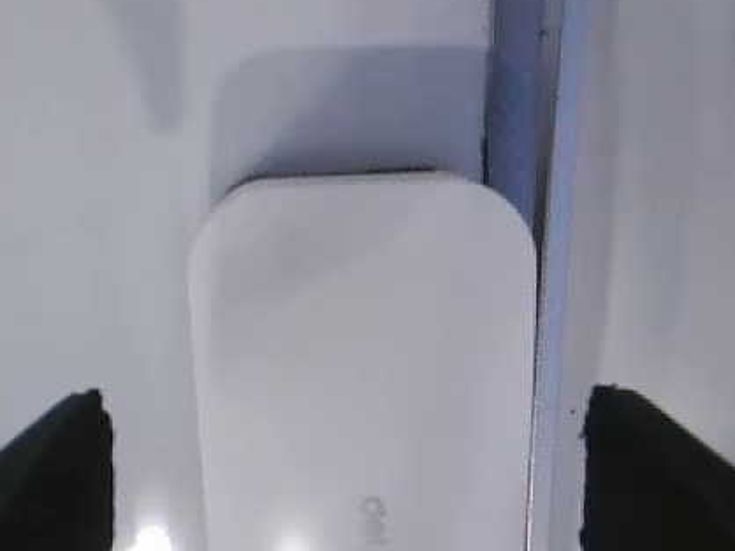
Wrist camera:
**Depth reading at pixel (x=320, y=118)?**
approx. 16.9 cm

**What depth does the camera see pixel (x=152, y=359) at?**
approx. 18.4 cm

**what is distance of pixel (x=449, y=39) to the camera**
approx. 16.7 cm

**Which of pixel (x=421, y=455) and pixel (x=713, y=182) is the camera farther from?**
pixel (x=713, y=182)

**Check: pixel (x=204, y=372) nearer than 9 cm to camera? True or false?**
false

